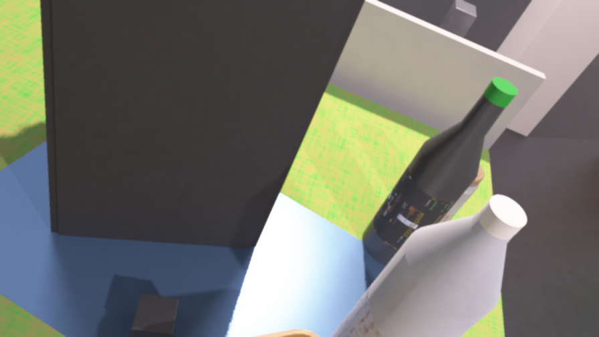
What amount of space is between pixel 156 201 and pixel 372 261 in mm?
318

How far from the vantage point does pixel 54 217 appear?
1.841ft

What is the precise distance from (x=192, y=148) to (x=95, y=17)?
162 mm

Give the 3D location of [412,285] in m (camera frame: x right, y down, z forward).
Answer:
(0.091, 0.095, 0.400)

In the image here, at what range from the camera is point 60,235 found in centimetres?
58.0

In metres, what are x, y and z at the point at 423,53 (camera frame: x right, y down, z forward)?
(0.236, -0.220, 0.939)

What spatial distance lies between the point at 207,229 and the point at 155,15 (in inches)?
11.45

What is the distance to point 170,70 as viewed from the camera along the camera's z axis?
0.434 metres

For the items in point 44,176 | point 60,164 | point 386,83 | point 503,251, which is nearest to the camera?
point 503,251

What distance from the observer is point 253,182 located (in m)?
0.558

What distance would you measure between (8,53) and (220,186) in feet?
1.511

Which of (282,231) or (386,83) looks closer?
(282,231)

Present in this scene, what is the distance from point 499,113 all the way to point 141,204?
0.412m

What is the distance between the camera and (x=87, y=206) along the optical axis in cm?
54.9

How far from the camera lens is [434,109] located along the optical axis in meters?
1.010

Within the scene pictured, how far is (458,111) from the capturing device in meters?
1.001

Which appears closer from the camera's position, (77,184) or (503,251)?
(503,251)

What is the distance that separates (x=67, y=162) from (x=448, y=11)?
2611 millimetres

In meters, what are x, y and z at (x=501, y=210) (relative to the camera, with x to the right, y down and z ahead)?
(0.149, 0.031, 0.363)

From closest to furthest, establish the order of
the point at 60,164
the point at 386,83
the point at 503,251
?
the point at 503,251 → the point at 60,164 → the point at 386,83

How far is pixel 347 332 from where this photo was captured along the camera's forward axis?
1.619ft

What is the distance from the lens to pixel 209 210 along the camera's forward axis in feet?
1.912

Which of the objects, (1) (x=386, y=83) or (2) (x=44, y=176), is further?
(1) (x=386, y=83)
